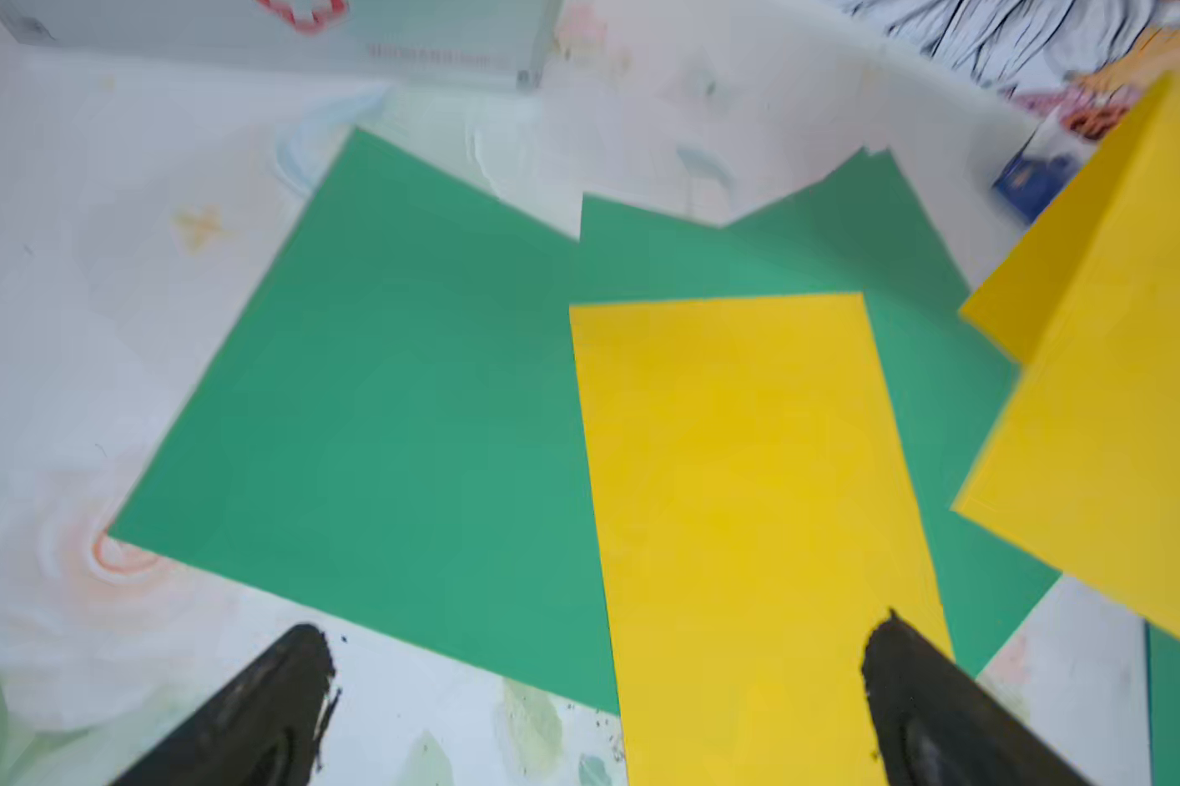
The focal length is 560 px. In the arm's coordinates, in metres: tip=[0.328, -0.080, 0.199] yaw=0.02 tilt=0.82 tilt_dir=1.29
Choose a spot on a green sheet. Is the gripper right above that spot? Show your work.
Green sheet: pixel (369, 473)
Going straight down, the gripper lands at: (487, 576)
Gap right in the image ≈ -0.057 m
Gap up in the image ≈ 0.043 m
Image right, in the arm's axes = (cos(yaw), sin(yaw)) = (cos(0.02), sin(0.02)) = (1.000, 0.020)
Image up, in the arm's axes = (-sin(yaw), cos(yaw)) = (-0.020, 1.000)
Move = gap right * image right + gap up * image up = -0.057 * (1.000, 0.020) + 0.043 * (-0.020, 1.000) = (-0.058, 0.042) m
New position = tip + move = (0.328, -0.080) + (-0.058, 0.042) = (0.270, -0.038) m
Distance to move = sqrt((-0.058)^2 + 0.042^2) = 0.072 m
Lined up (within 0.02 m)? 0.072 >= 0.02, so no
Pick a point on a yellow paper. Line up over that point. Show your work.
Yellow paper: pixel (764, 550)
Going straight down, the gripper lands at: (487, 576)
Gap right in the image ≈ 0.151 m
Gap up in the image ≈ 0.008 m
Image right, in the arm's axes = (cos(yaw), sin(yaw)) = (cos(0.02), sin(0.02)) = (1.000, 0.020)
Image up, in the arm's axes = (-sin(yaw), cos(yaw)) = (-0.020, 1.000)
Move = gap right * image right + gap up * image up = 0.151 * (1.000, 0.020) + 0.008 * (-0.020, 1.000) = (0.151, 0.011) m
New position = tip + move = (0.328, -0.080) + (0.151, 0.011) = (0.479, -0.069) m
Distance to move = sqrt(0.151^2 + 0.011^2) = 0.151 m
Lined up already (within 0.02 m)? 0.151 >= 0.02, so no
